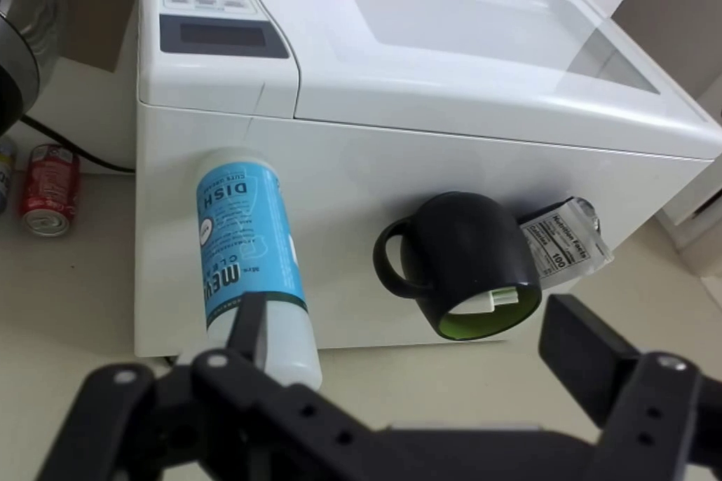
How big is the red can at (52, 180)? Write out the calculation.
Real span ~ 12.6 cm
Opposite edges: (43, 236), (59, 146)
Apparent span = sqrt((59 - 43)**2 + (236 - 146)**2) = 91 px
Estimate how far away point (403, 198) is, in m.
0.447
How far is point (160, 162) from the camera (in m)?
0.367
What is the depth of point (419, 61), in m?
0.389
